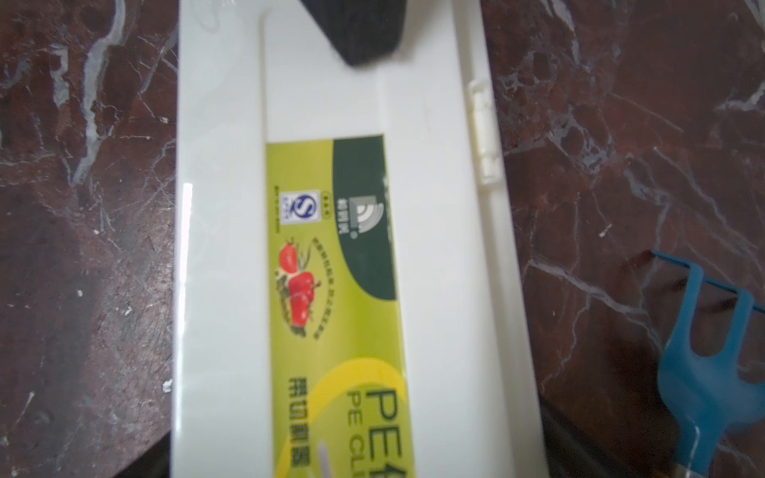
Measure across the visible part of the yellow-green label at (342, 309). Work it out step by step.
Real size ≈ 3.2 cm
Edge pixels: (270, 313), (398, 306)
Size in pixels = √((398 − 270)² + (313 − 306)²) = 128 px
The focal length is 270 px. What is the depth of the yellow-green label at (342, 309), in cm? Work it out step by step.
Distance from the camera = focal length × real size / size in pixels = 270 × 3.2 / 128 = 6.8 cm
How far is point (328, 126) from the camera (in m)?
0.075
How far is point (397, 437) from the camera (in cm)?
6.4
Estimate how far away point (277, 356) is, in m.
0.066
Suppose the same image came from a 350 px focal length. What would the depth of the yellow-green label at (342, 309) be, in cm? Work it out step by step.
Distance from the camera = focal length × real size / size in pixels = 350 × 3.2 / 128 = 8.8 cm
